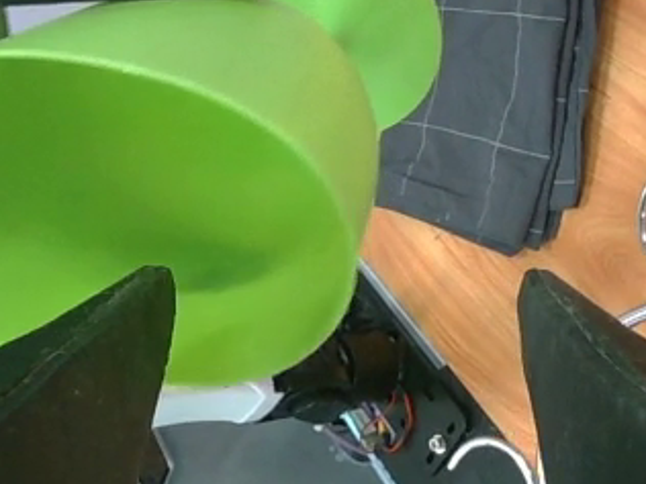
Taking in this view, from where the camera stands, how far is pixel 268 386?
0.572 metres

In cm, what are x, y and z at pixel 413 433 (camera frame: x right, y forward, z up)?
(7.8, 68.0, -16.1)

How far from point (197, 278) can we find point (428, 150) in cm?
48.5

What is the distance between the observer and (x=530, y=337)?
13.7 centimetres

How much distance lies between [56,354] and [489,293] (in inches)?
21.64

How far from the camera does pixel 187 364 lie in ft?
0.533

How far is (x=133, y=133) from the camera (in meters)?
0.184

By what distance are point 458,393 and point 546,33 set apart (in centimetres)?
29.2

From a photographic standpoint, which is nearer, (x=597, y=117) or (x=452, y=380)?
(x=597, y=117)

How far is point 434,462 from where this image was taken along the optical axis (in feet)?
2.175

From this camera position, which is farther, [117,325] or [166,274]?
[166,274]

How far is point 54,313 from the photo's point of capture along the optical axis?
176 millimetres

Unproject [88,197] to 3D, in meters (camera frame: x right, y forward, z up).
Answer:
(-0.053, 0.185, 0.011)

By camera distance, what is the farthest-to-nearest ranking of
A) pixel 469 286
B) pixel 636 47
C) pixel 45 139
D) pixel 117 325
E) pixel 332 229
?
pixel 469 286, pixel 636 47, pixel 45 139, pixel 332 229, pixel 117 325

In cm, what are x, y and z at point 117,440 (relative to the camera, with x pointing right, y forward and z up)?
(-3.0, 11.9, -2.9)

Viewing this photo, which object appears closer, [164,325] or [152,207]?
[164,325]

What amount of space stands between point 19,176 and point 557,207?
1.490ft

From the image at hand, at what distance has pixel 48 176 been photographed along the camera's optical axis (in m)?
0.178

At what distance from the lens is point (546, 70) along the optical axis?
0.549 meters

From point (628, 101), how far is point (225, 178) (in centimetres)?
41.9

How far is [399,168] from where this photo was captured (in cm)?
67.1

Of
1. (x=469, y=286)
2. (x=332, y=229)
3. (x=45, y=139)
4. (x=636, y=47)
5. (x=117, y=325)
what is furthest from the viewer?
(x=469, y=286)

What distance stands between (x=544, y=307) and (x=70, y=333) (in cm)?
7.1
